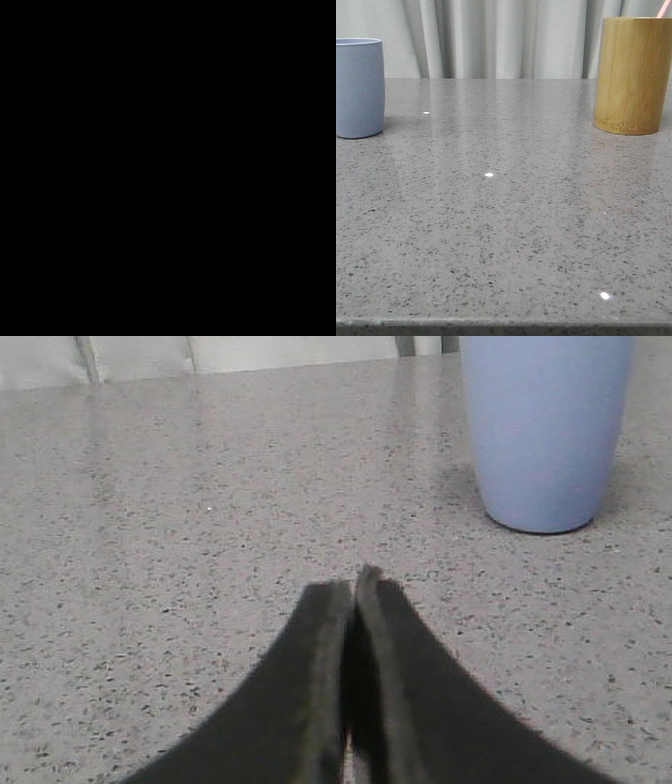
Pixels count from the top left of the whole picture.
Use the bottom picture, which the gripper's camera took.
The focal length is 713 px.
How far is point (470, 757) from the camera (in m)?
0.068
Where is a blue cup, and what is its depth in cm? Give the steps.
Position in the image: (548, 408)
Edges: (467, 410), (623, 410)
Size in pixels = 623 - 467 = 156 px
Real size ≈ 6.8 cm
Depth = focal length · real size / size in pixels = 713 · 6.8 / 156 = 31.1 cm
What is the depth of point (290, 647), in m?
0.095
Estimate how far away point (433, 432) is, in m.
0.484
